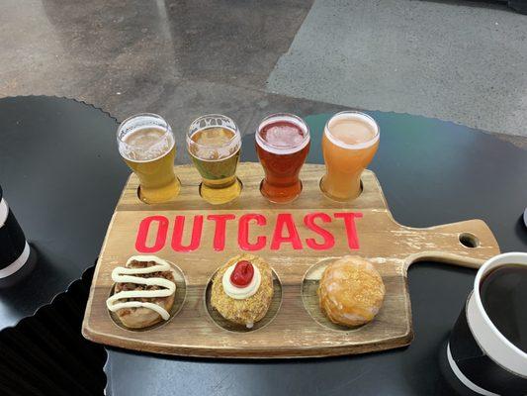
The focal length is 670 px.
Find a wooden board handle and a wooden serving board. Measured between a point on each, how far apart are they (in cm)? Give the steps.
Wooden board handle: pixel (455, 244), depth ≈ 66.4 cm
Wooden serving board: pixel (284, 258), depth ≈ 65.8 cm
Offset across the image ≈ 17.1 cm
Depth offset = 66.4 - 65.8 = 0.6 cm
Straight-line distance = √(offset across the image² + depth offset²) = √(17.1² + 0.6²) = 17.1 cm
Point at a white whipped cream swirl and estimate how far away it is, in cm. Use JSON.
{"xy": [130, 278], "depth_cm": 61.0}
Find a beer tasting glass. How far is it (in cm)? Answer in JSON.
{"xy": [149, 155], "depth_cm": 67.9}
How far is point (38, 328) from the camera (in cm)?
69.6
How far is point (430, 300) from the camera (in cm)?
64.1
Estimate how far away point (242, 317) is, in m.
0.599
